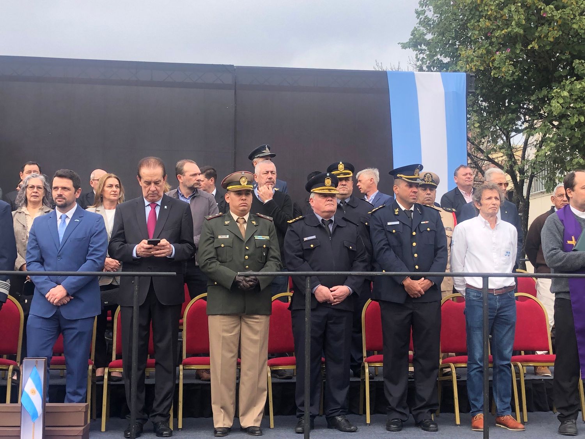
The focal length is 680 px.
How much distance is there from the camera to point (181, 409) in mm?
4926

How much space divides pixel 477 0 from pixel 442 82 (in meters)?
8.69

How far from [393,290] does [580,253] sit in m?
1.36

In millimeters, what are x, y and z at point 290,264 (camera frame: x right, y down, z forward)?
(-13, 342, 5117)

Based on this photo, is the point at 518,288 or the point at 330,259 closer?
the point at 330,259

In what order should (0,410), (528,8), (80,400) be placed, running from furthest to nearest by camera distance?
(528,8) → (80,400) → (0,410)

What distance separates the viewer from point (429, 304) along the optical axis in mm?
5066

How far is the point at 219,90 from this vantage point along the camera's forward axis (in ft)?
28.2

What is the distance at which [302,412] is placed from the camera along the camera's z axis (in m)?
4.84

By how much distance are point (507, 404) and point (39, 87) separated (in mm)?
6371

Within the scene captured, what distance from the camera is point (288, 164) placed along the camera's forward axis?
8.73m

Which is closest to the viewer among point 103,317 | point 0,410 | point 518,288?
point 0,410

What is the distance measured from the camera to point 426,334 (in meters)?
5.04

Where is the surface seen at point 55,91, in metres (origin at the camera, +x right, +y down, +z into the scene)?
(-2.88, -1.55, 8.24)

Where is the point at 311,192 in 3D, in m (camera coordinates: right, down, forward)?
(0.15, -0.22, 5.52)

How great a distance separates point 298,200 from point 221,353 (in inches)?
163

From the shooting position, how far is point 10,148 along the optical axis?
8.15 meters

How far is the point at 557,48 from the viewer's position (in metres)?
16.5

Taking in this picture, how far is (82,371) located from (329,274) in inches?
73.9

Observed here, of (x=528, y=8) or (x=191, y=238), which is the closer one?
(x=191, y=238)

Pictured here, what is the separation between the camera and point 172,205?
16.7 feet

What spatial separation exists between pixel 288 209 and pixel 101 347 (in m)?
2.01
